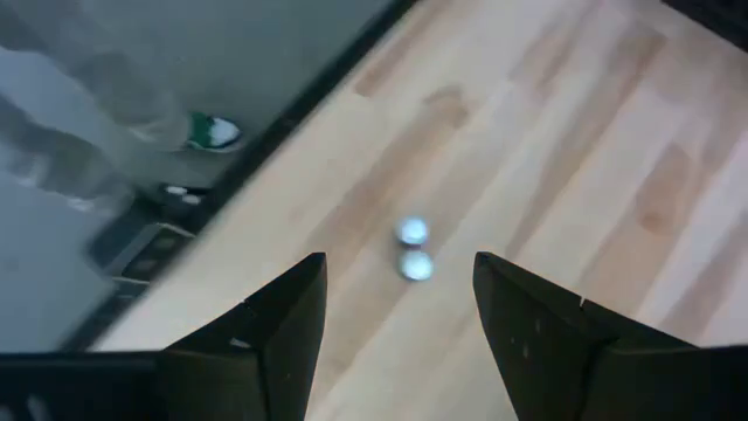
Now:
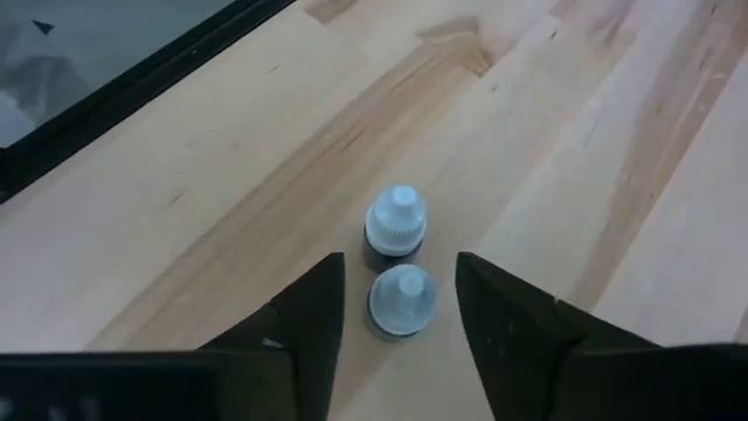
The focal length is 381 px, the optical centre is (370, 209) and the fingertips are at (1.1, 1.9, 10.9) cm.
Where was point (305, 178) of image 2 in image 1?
[362, 199]
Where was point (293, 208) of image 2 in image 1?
[357, 216]
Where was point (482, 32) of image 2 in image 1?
[462, 96]
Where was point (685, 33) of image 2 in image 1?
[592, 86]
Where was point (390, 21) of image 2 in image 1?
[405, 92]
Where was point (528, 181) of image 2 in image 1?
[486, 193]
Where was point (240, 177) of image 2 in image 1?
[326, 201]
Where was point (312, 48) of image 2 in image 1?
[360, 117]
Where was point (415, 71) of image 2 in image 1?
[420, 127]
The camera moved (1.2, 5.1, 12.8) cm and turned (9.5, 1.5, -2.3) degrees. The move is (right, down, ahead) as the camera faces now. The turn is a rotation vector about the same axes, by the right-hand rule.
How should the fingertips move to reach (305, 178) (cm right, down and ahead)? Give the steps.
In image 1: (362, 199)
Lens distortion: small
With the camera's turn undone = (362, 199) rotated by (-9.5, -1.5, 2.3) degrees = (351, 262)
Parallax in y = 262 - 178 = 84 px
Pixels from centre = 262 - 209 = 53 px
Depth = (focal length × move down - pixels from centre × move ahead) / parallax = (381 × 5.1 - 53 × 12.8) / 84 = (1943.1 - 678.4) / 84 = 1264.7 / 84 = 15.1 cm
Right of the camera = (x - centre x) × depth / focal length = (305 - 370) × 15.1 / 381 = -2.6 cm
Down from the camera = (y - centre y) × depth / focal length = (178 - 209) × 15.1 / 381 = -1.2 cm
Offset = (right, down, depth) - fingertips = (-2.6, -1.2, 15.1) - (1.1, 1.9, 10.9) = (-3.7, -3.1, 4.2) cm
Between the fingers? no
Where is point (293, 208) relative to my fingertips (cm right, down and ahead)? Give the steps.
In image 1: (357, 216)
Lens distortion: small
With the camera's turn undone = (357, 216) rotated by (-9.5, -1.5, 2.3) degrees = (345, 279)
Parallax in y = 279 - 208 = 71 px
Pixels from centre = 279 - 209 = 70 px
Depth = (focal length × move down - pixels from centre × move ahead) / parallax = (381 × 5.1 - 70 × 12.8) / 71 = (1943.1 - 896) / 71 = 1047.1 / 71 = 14.7 cm
Right of the camera = (x - centre x) × depth / focal length = (293 - 370) × 14.7 / 381 = -3.0 cm
Down from the camera = (y - centre y) × depth / focal length = (208 - 209) × 14.7 / 381 = 0.0 cm
Offset = (right, down, depth) - fingertips = (-3.0, 0.0, 14.7) - (1.1, 1.9, 10.9) = (-4.1, -1.9, 3.8) cm
Between the fingers? no
